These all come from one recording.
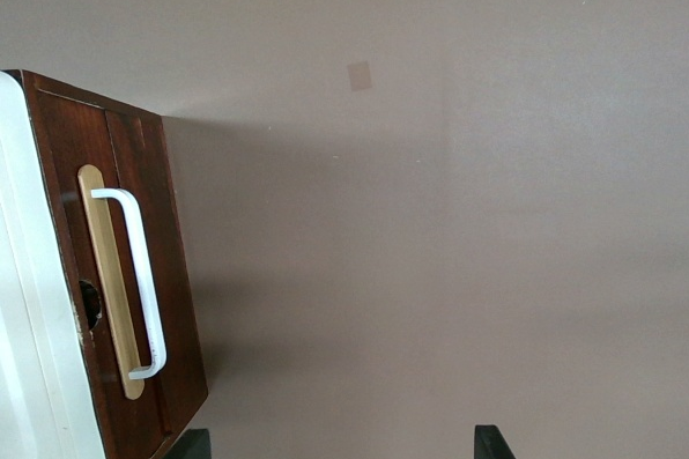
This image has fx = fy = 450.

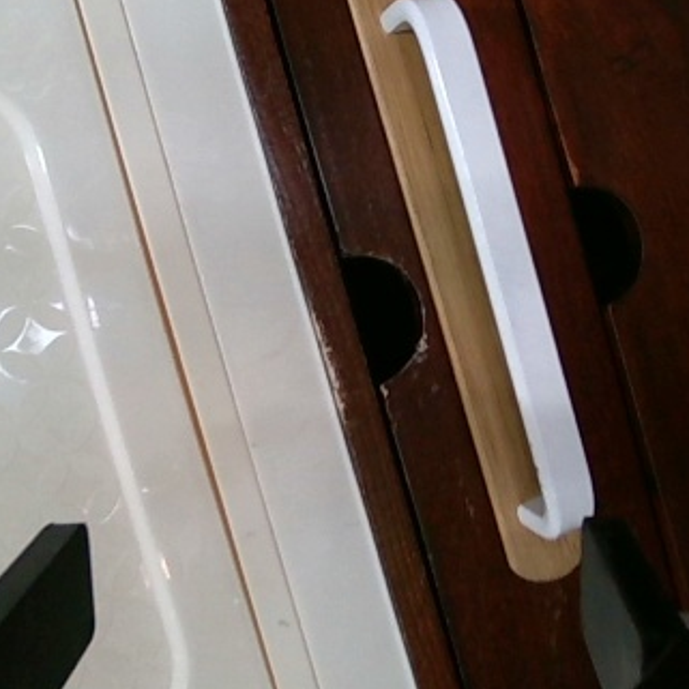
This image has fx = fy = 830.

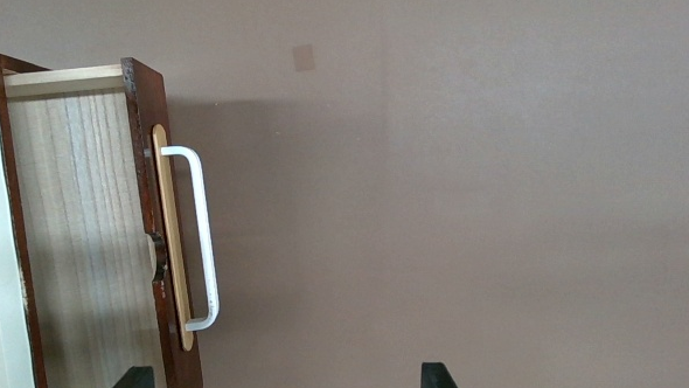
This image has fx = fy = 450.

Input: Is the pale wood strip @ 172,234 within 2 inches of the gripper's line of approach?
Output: No.
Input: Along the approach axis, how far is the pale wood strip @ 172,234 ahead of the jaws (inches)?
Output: 9.7 inches.
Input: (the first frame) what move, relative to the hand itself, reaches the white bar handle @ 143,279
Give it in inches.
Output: 7.3 inches to the left, then 0.3 inches up, then 9.0 inches forward.
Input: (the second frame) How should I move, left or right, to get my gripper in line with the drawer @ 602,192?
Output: Right.
